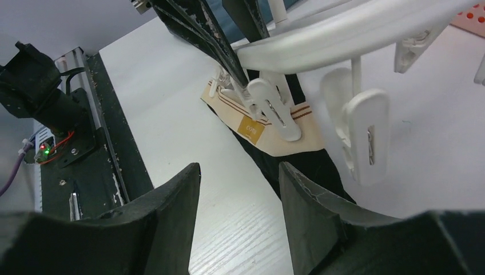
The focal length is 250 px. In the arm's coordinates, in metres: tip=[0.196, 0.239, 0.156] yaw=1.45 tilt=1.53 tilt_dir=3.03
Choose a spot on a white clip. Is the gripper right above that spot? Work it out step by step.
White clip: at (357, 109)
Where the gripper would land: (271, 233)
Error right in the picture: about 0.059 m
Error up in the picture: about -0.011 m, ignoring height (the point only appears above the landing spot because of the viewpoint)
Picture right, in the arm's axes = (cos(yaw), sin(yaw)) = (cos(1.45), sin(1.45)) = (0.121, 0.993)
Picture up, in the arm's axes = (-sin(yaw), cos(yaw)) = (-0.993, 0.121)
Move = error right * picture right + error up * picture up = 0.059 * (0.121, 0.993) + (-0.011) * (-0.993, 0.121) = (0.018, 0.057) m
New position = tip + move = (0.196, 0.239) + (0.018, 0.057) = (0.214, 0.296) m
Distance to move = sqrt(0.018^2 + 0.057^2) = 0.060 m
Lined up (within 0.02 m)? 0.060 >= 0.02, so no
